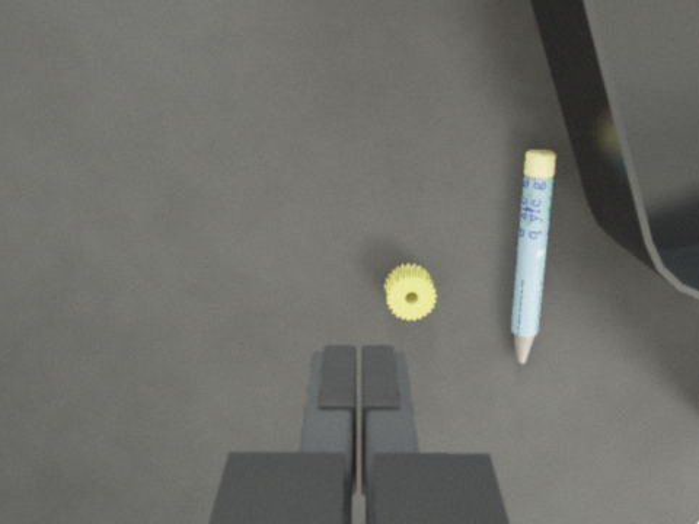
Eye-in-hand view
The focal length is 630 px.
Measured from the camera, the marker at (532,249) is 10.9in away.
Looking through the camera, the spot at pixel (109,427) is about 12.5in away.
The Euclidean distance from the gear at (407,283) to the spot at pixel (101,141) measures 5.7in.
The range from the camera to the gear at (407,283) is 10.9in.
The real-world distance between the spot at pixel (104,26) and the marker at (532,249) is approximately 7.9in.
